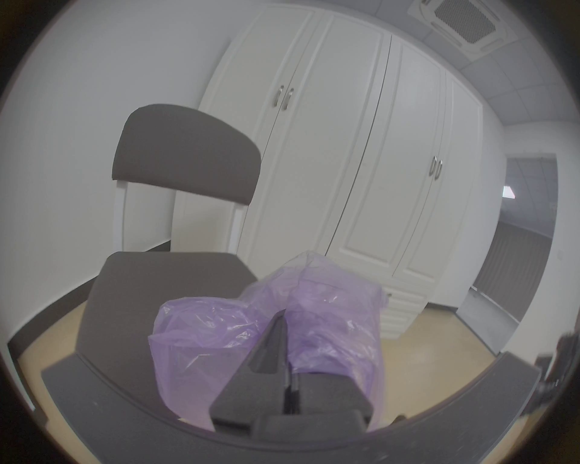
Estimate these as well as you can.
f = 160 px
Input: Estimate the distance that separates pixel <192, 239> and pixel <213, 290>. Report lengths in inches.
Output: Best guess: 22.3 inches.
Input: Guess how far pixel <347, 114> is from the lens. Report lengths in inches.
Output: Estimated at 21.4 inches.
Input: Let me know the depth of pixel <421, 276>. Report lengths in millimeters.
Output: Estimated at 713 millimeters.
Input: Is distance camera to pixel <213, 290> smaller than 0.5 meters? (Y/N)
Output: Y
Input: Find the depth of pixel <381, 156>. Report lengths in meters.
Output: Roughly 0.582 meters from the viewpoint.
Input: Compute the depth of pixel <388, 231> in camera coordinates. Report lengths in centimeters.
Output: That's 66.7 centimeters.
